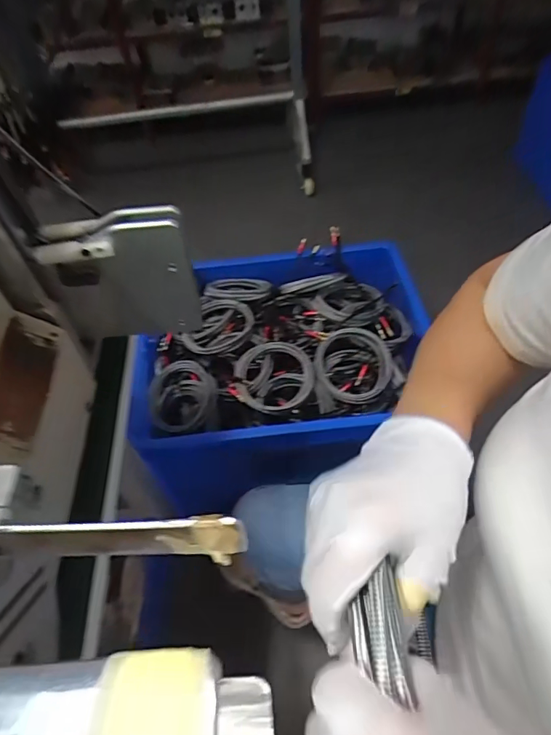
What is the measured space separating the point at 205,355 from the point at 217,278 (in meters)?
0.229

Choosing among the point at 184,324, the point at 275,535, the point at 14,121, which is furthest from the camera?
the point at 14,121

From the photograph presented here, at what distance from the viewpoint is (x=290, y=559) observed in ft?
1.960

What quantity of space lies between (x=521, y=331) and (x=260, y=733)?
10.93 inches

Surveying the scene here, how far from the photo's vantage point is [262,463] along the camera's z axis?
3.053 feet

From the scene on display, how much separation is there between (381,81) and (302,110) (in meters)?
0.501

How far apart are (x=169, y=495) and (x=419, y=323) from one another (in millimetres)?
628

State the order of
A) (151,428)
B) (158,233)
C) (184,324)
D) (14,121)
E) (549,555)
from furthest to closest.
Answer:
1. (14,121)
2. (151,428)
3. (184,324)
4. (158,233)
5. (549,555)

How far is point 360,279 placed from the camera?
1.100 meters

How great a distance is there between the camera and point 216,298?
100.4cm

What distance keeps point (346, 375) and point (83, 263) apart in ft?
2.176

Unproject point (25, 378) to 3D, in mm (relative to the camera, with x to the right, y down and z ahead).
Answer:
(-179, 8, 336)

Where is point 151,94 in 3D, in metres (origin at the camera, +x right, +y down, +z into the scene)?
(-0.573, -1.258, 2.164)

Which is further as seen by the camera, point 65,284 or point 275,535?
point 275,535

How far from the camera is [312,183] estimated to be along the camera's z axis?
1687 mm

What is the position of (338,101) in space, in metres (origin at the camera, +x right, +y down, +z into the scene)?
(0.275, -1.163, 2.049)

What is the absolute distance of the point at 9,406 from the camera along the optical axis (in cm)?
31.8

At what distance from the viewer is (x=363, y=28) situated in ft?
5.536

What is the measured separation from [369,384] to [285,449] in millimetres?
215

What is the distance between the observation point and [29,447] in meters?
0.316

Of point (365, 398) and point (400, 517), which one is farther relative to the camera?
point (365, 398)

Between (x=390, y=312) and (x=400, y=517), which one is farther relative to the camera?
(x=390, y=312)

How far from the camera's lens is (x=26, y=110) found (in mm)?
1669
